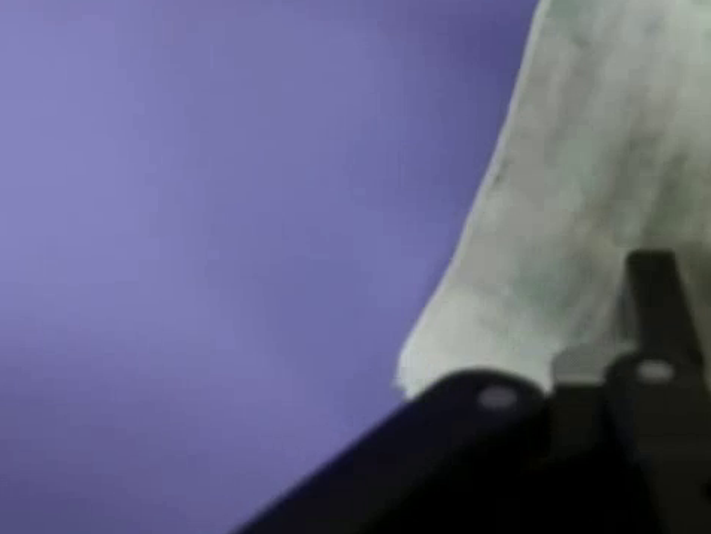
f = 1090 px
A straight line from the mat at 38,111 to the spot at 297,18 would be 44mm long.
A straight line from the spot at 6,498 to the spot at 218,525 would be 38mm long.
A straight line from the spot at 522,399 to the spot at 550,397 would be 12mm long.
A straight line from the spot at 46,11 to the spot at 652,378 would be 110mm long.
